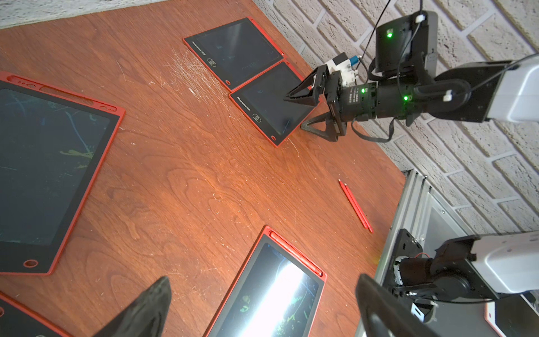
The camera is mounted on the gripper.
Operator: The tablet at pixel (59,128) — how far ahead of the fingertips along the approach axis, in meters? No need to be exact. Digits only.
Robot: 0.19
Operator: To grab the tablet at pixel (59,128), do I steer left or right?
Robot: left
